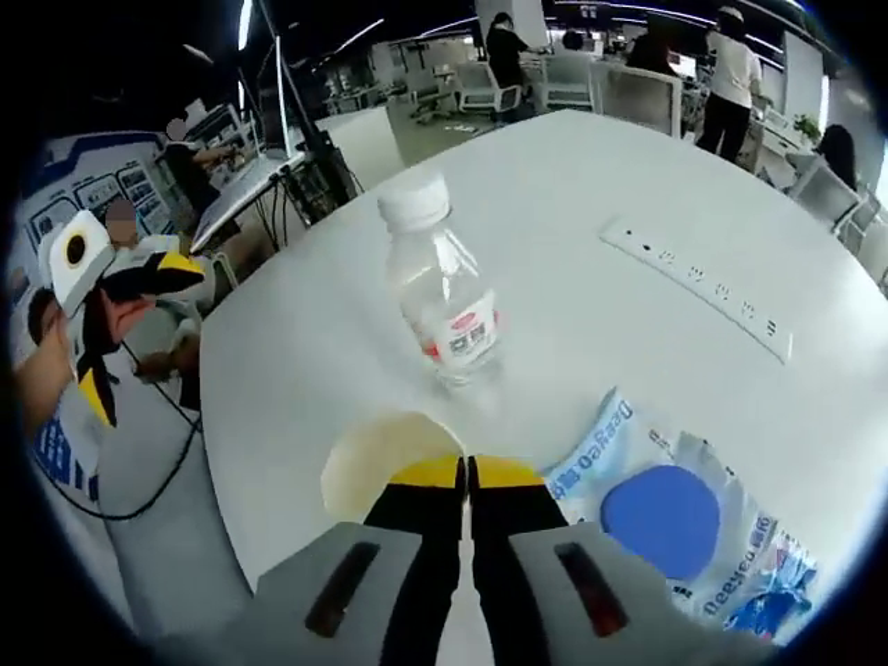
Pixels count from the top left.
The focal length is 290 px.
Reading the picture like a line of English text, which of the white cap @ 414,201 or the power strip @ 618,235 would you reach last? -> The power strip.
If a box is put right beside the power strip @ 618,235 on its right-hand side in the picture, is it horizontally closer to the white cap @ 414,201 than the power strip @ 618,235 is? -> No.
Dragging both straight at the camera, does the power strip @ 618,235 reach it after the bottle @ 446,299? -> Yes.
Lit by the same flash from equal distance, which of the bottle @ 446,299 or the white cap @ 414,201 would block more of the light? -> The bottle.
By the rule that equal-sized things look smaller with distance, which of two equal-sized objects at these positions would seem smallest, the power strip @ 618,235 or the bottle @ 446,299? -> The power strip.
